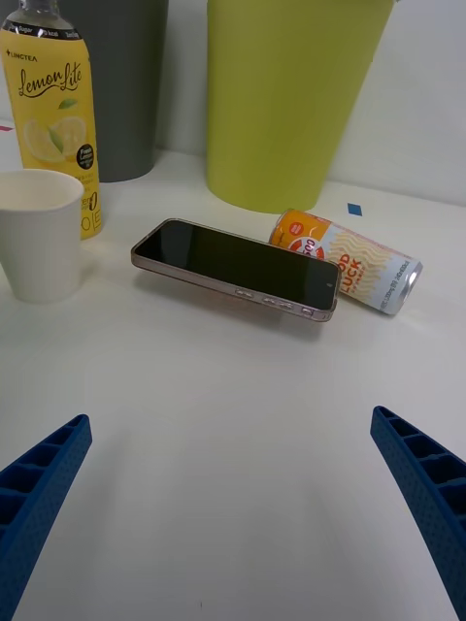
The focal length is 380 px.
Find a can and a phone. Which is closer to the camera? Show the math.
Can: at (369, 273), depth ~ 32.4 cm
Phone: at (286, 281), depth ~ 29.4 cm
Comparison: 29.4 < 32.4
Answer: phone
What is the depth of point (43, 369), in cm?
24.5
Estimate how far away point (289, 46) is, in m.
0.356
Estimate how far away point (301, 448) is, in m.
0.226
